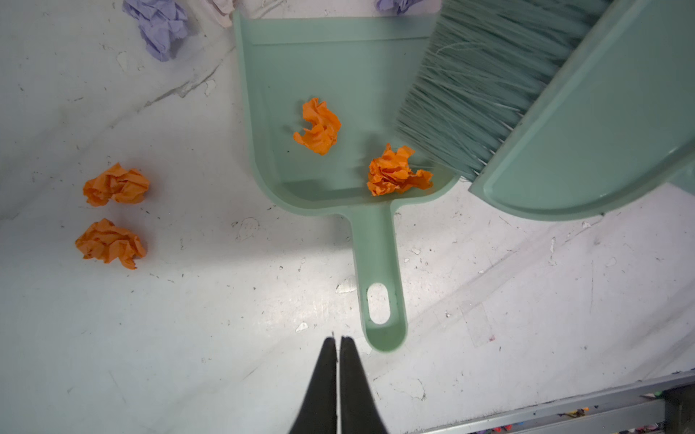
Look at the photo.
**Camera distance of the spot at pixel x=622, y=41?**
8.0 centimetres

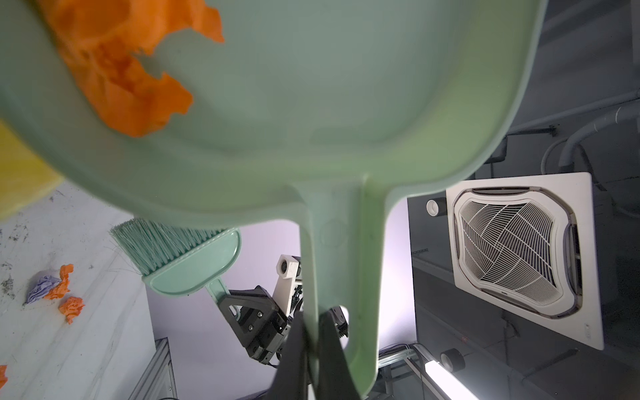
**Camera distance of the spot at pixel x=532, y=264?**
141.1 centimetres

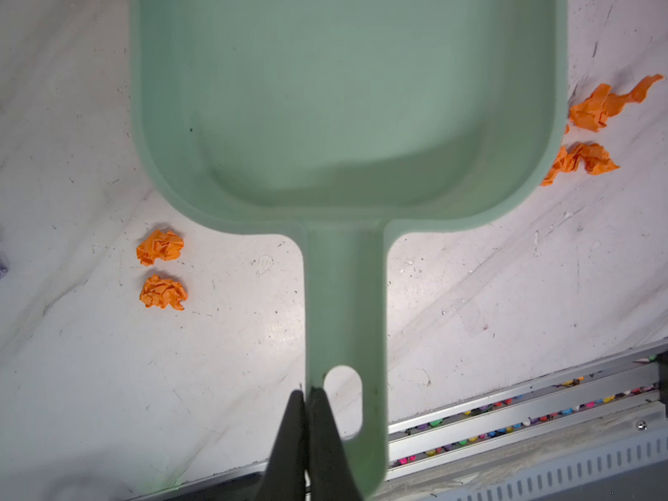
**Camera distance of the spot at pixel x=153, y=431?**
25.0 centimetres

